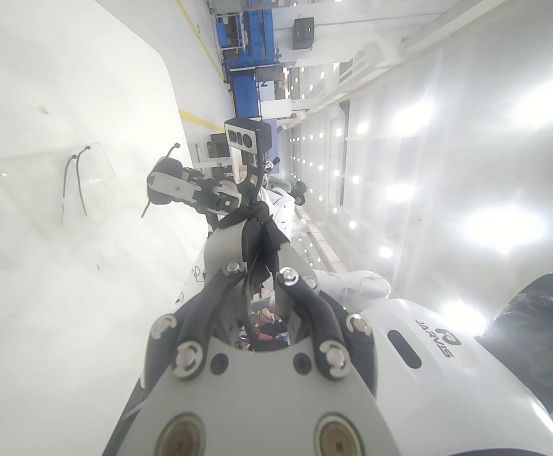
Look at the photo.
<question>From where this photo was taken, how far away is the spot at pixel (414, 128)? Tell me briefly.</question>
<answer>It's roughly 3.93 m from the lens.</answer>
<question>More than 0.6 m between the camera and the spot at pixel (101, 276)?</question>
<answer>nope</answer>
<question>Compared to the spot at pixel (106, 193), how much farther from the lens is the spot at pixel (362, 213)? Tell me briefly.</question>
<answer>by 5.05 m</answer>
